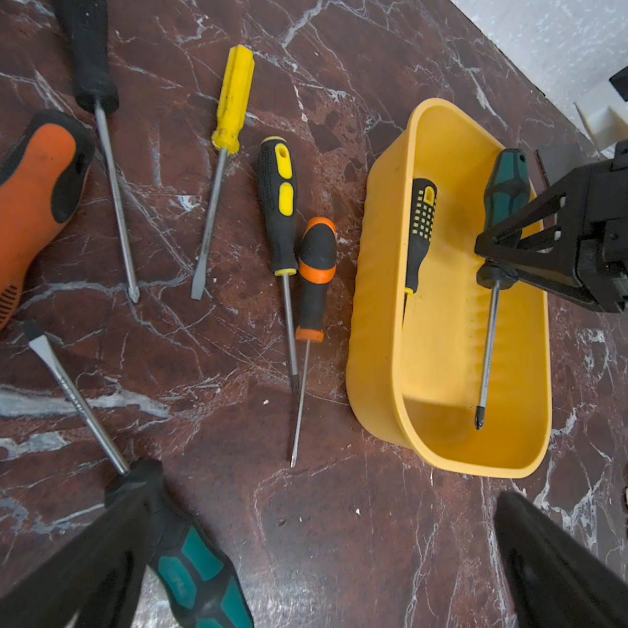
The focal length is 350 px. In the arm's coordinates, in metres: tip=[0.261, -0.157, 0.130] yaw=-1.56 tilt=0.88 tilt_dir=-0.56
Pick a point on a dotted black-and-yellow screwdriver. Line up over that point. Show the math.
Dotted black-and-yellow screwdriver: pixel (419, 229)
Spot straight below the gripper: (201, 457)
Offset right in the image ≈ 0.152 m
Offset up in the image ≈ 0.151 m
Image right, in the arm's axes = (cos(yaw), sin(yaw)) = (cos(-1.56), sin(-1.56)) = (0.011, -1.000)
Image up, in the arm's axes = (-sin(yaw), cos(yaw)) = (1.000, 0.011)
Move = offset right × image right + offset up × image up = 0.152 × (0.011, -1.000) + 0.151 × (1.000, 0.011) = (0.153, -0.150) m
Target = tip + move = (0.261, -0.157) + (0.153, -0.150) = (0.414, -0.307) m
Distance to move = √(0.153² + (-0.150)²) = 0.214 m
Lined up already (within 0.02 m)? 0.214 ≥ 0.02, so no
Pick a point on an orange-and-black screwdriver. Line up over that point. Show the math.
Orange-and-black screwdriver: pixel (315, 271)
Spot straight below the gripper: (201, 457)
Offset right in the image ≈ 0.059 m
Offset up in the image ≈ 0.104 m
Image right, in the arm's axes = (cos(yaw), sin(yaw)) = (cos(-1.56), sin(-1.56)) = (0.011, -1.000)
Image up, in the arm's axes = (-sin(yaw), cos(yaw)) = (1.000, 0.011)
Move = offset right × image right + offset up × image up = 0.059 × (0.011, -1.000) + 0.104 × (1.000, 0.011) = (0.105, -0.058) m
Target = tip + move = (0.261, -0.157) + (0.105, -0.058) = (0.366, -0.215) m
Distance to move = √(0.105² + (-0.058)²) = 0.120 m
Lined up already (within 0.02 m)? 0.120 ≥ 0.02, so no
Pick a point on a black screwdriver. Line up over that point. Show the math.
Black screwdriver: pixel (88, 54)
Spot straight below the gripper: (201, 457)
Offset right in the image ≈ -0.076 m
Offset up in the image ≈ 0.190 m
Image right, in the arm's axes = (cos(yaw), sin(yaw)) = (cos(-1.56), sin(-1.56)) = (0.011, -1.000)
Image up, in the arm's axes = (-sin(yaw), cos(yaw)) = (1.000, 0.011)
Move = offset right × image right + offset up × image up = -0.076 × (0.011, -1.000) + 0.190 × (1.000, 0.011) = (0.189, 0.078) m
Target = tip + move = (0.261, -0.157) + (0.189, 0.078) = (0.450, -0.079) m
Distance to move = √(0.189² + 0.078²) = 0.204 m
Lined up already (within 0.02 m)? 0.204 ≥ 0.02, so no
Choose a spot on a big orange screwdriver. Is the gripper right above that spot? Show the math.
Big orange screwdriver: pixel (20, 217)
Spot straight below the gripper: (201, 457)
Offset right in the image ≈ -0.089 m
Offset up in the image ≈ 0.099 m
Image right, in the arm's axes = (cos(yaw), sin(yaw)) = (cos(-1.56), sin(-1.56)) = (0.011, -1.000)
Image up, in the arm's axes = (-sin(yaw), cos(yaw)) = (1.000, 0.011)
Move = offset right × image right + offset up × image up = -0.089 × (0.011, -1.000) + 0.099 × (1.000, 0.011) = (0.098, 0.090) m
Target = tip + move = (0.261, -0.157) + (0.098, 0.090) = (0.359, -0.067) m
Distance to move = √(0.098² + 0.090²) = 0.133 m
Lined up (within 0.02 m)? 0.133 ≥ 0.02, so no
